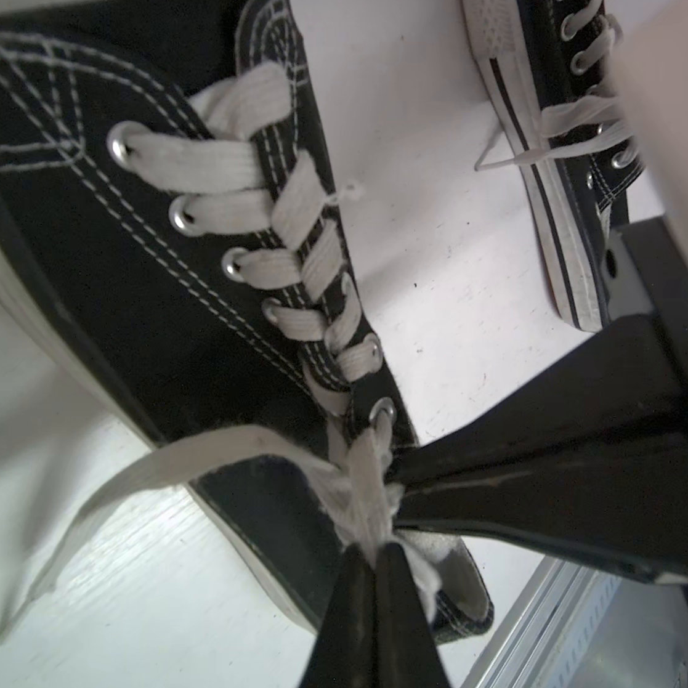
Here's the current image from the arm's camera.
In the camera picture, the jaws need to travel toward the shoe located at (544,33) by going up.
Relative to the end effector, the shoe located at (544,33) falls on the right.
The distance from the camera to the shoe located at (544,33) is one hundred eighty-one millimetres.
